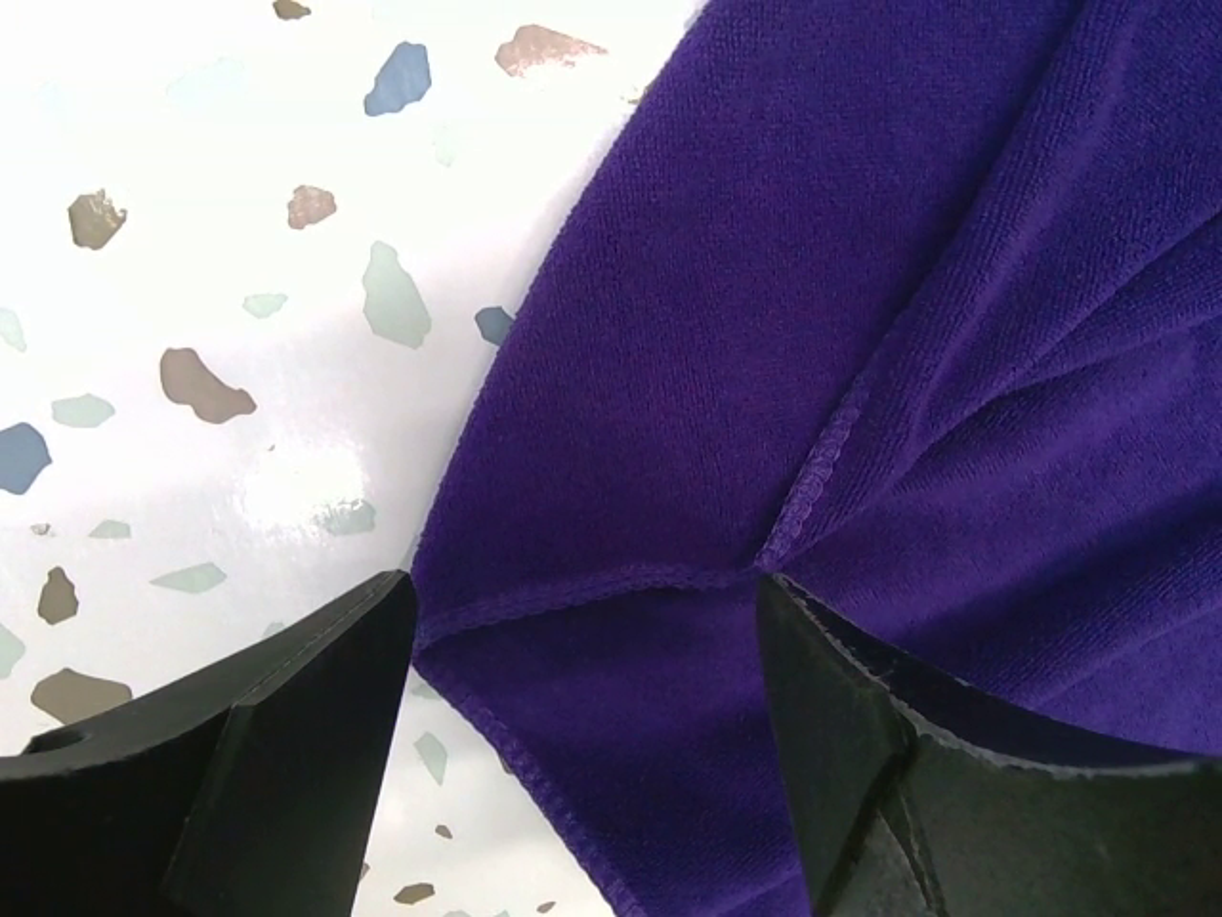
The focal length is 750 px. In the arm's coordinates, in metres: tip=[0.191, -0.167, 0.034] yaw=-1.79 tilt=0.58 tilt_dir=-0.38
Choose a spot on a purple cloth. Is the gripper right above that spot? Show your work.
Purple cloth: pixel (867, 329)
Going straight down, the gripper lands at: (577, 553)
Error right in the picture ~ 0.064 m
Error up in the picture ~ 0.048 m
Picture right, in the arm's axes = (cos(yaw), sin(yaw)) = (cos(-1.79), sin(-1.79)) = (-0.217, -0.976)
Picture up, in the arm's axes = (-sin(yaw), cos(yaw)) = (0.976, -0.217)
Move = error right * picture right + error up * picture up = 0.064 * (-0.217, -0.976) + 0.048 * (0.976, -0.217) = (0.033, -0.073) m
Goal = tip + move = (0.191, -0.167) + (0.033, -0.073) = (0.224, -0.240) m
Distance to move = sqrt(0.033**2 + (-0.073)**2) = 0.080 m
Lined up (within 0.02 m)? 0.080 >= 0.02, so no
